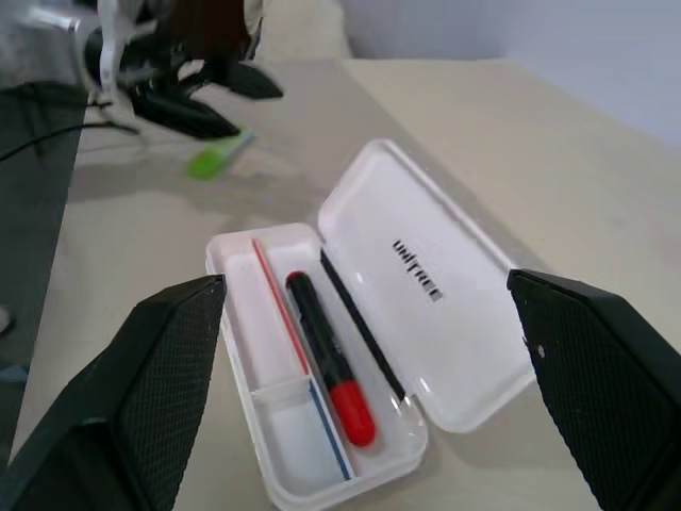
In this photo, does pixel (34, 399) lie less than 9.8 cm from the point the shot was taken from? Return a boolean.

False

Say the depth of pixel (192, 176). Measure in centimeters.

40

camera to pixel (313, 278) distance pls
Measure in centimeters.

32

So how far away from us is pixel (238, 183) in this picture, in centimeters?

40

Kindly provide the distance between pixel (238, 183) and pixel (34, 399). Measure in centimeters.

24

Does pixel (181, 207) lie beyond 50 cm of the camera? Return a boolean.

False

